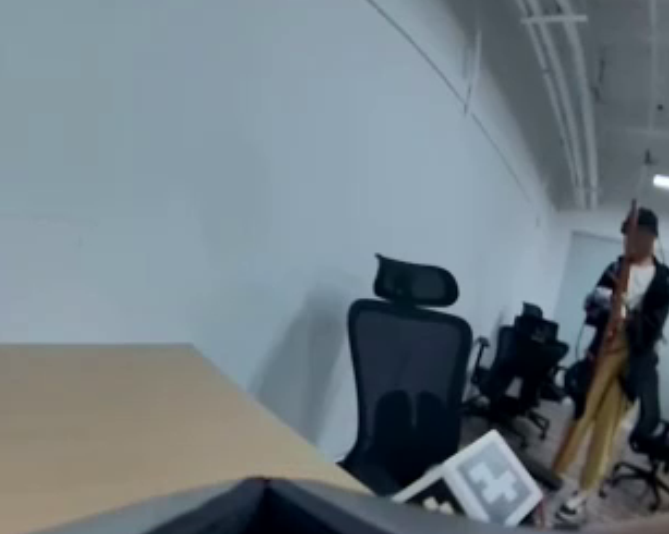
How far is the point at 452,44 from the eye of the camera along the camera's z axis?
1.671 m

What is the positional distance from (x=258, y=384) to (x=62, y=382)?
0.676m

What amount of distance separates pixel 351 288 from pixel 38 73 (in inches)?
46.70

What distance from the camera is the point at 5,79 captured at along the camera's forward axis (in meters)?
0.418

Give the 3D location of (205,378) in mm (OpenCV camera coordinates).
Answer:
(-272, 240, 643)

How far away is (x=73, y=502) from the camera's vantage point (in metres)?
0.225

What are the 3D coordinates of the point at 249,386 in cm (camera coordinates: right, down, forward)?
(-26.7, 39.1, 99.7)

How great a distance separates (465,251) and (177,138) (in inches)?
70.33

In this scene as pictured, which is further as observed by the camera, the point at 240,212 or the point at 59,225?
the point at 240,212

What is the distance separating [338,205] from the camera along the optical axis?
46.97 inches

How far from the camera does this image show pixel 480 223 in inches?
85.55

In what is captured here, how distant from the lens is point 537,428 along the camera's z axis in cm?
301.5

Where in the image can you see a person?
(619, 343)

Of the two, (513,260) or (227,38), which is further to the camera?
(513,260)

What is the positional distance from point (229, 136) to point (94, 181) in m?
0.375

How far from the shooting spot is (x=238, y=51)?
81.4 centimetres

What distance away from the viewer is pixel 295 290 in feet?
3.603

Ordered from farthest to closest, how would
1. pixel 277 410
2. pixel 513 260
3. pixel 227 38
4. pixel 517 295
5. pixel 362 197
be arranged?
pixel 517 295, pixel 513 260, pixel 362 197, pixel 277 410, pixel 227 38
